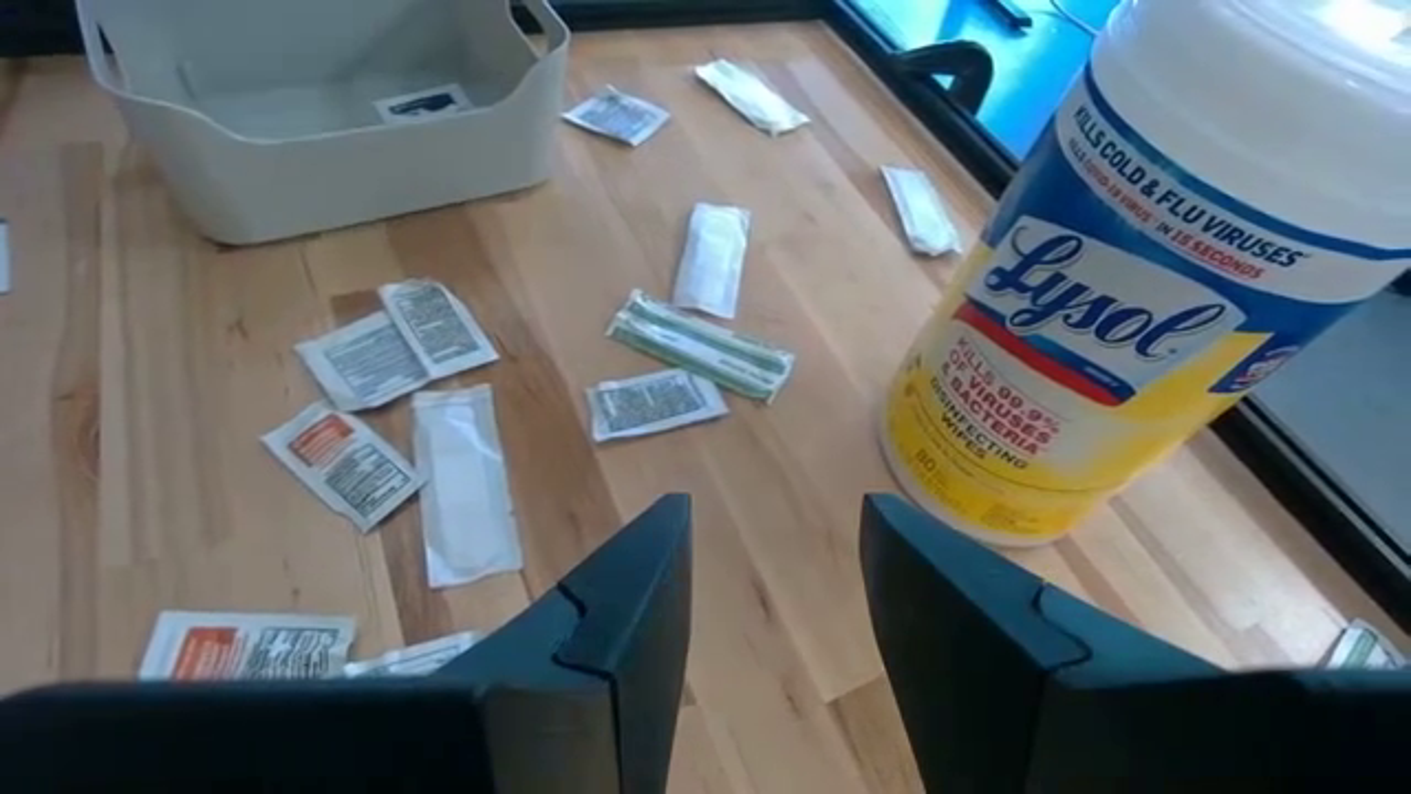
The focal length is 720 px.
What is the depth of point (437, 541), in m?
0.27
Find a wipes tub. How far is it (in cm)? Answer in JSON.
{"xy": [1147, 274], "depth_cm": 19.8}
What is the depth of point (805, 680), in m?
0.27
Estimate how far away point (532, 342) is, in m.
0.34
